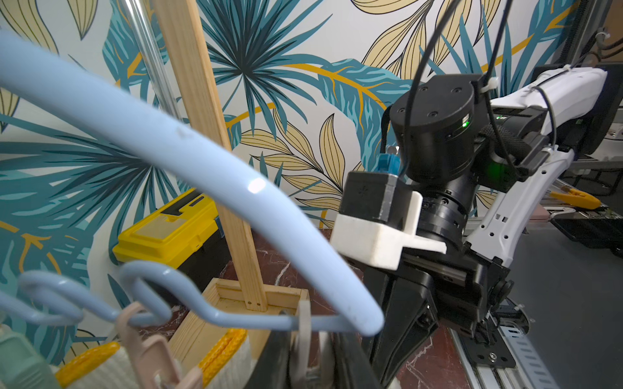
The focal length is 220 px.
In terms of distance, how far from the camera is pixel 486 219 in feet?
1.26

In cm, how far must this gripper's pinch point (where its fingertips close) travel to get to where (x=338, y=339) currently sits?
2.2

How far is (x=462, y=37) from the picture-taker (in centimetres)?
49.6

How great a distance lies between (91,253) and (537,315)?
37.15 inches

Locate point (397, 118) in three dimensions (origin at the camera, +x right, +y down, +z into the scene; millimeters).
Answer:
(67, -55, 170)

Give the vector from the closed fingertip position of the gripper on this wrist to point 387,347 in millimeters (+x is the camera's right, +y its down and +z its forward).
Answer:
(53, 49, 56)

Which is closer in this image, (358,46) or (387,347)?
(387,347)

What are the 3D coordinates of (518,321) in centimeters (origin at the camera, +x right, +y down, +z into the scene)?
(41.1, 23.6, 43.0)

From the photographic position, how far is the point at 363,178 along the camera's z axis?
0.401 ft

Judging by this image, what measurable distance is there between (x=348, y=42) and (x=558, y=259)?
72.1 centimetres

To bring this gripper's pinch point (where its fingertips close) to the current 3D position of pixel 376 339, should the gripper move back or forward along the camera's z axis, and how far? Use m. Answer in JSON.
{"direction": "forward", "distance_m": 0.064}

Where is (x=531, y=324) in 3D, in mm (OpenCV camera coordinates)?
(427, 239, 421)

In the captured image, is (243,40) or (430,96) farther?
(243,40)

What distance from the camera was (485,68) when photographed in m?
0.52

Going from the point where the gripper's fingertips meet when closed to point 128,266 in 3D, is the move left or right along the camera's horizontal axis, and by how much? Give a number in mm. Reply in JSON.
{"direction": "left", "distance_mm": 60}

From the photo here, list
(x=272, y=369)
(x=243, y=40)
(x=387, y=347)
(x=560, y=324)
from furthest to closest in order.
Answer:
(x=243, y=40) → (x=560, y=324) → (x=387, y=347) → (x=272, y=369)

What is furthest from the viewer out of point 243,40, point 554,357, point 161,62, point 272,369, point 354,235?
point 161,62

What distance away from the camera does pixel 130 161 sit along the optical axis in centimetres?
56.9

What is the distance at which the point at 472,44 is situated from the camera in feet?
1.64

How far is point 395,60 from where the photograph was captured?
535 mm

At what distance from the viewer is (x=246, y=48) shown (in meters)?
0.57

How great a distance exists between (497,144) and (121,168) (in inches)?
28.84

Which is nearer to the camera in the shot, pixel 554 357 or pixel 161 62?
pixel 554 357

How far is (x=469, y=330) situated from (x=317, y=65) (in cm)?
58.0

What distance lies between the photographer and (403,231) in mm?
127

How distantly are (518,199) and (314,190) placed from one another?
506 millimetres

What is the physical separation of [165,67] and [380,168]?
75.1 centimetres
